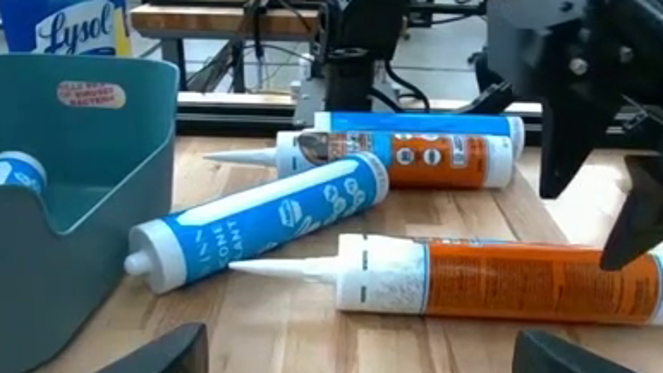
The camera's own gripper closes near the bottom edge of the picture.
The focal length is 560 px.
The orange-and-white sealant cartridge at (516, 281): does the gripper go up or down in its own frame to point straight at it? down
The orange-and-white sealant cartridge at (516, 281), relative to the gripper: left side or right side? right
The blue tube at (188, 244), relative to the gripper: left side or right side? left
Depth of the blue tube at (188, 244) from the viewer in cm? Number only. 36.3
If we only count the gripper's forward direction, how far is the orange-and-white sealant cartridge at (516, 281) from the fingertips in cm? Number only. 21.4
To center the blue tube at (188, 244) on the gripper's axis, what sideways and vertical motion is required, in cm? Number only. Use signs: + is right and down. -9.9, 5.9
